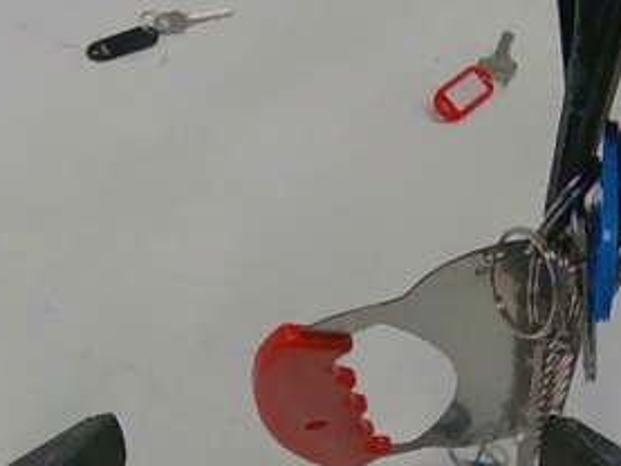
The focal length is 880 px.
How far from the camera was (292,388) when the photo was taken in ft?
0.706

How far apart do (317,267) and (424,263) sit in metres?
0.055

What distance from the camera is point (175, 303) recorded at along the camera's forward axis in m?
0.435

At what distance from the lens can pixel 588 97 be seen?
0.169 m

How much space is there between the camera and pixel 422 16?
60.5cm

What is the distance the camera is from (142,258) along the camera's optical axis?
456mm

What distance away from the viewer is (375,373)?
40.1 cm

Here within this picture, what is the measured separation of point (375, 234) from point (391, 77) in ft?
0.448

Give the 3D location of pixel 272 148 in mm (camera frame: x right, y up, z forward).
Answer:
(-22, 47, 514)

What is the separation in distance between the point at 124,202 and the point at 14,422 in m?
0.144

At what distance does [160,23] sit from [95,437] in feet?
1.660

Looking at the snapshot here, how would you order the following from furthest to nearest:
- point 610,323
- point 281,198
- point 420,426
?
point 281,198 > point 610,323 > point 420,426

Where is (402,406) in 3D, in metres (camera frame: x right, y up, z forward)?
(0.041, -0.078, 0.388)

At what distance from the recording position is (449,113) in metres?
0.524

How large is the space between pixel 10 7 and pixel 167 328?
315 mm

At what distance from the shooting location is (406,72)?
0.563 metres

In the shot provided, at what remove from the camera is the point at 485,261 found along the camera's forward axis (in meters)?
0.186

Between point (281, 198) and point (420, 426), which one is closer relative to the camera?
point (420, 426)

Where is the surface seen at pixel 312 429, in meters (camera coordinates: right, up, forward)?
(0.001, -0.053, 0.233)

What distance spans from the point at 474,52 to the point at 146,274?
0.263m

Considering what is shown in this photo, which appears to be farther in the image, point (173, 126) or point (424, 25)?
point (424, 25)

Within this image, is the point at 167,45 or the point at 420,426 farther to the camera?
the point at 167,45

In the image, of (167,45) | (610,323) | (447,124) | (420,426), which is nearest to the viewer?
(420,426)
